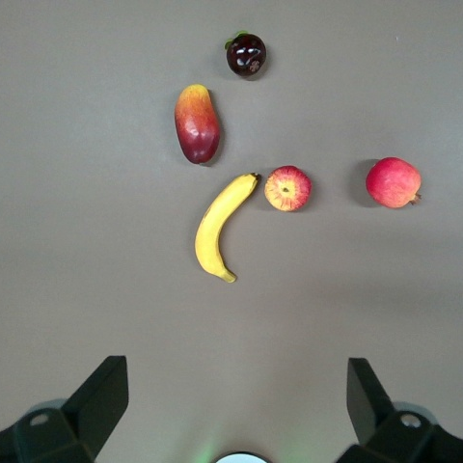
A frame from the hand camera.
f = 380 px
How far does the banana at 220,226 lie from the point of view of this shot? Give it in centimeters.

62.3

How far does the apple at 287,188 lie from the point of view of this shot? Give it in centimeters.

56.8

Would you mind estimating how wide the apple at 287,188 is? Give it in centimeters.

6.9

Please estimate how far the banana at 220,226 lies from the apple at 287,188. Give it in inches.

5.2

